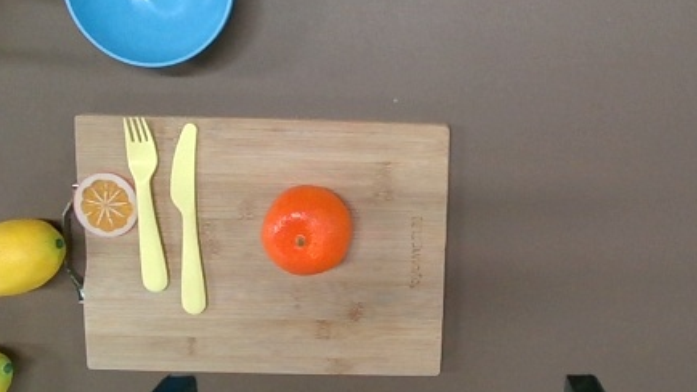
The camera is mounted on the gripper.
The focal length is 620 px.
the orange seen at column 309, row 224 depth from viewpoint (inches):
19.8
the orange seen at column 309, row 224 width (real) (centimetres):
7.4
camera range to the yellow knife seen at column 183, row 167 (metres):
0.548
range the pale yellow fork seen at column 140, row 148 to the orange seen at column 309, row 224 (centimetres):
17.1
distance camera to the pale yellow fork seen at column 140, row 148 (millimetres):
542
